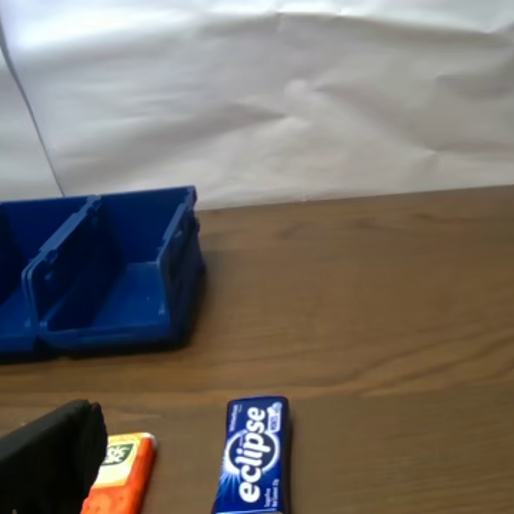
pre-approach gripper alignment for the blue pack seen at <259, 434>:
left: 41 mm / down: 137 mm
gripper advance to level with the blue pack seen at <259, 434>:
111 mm
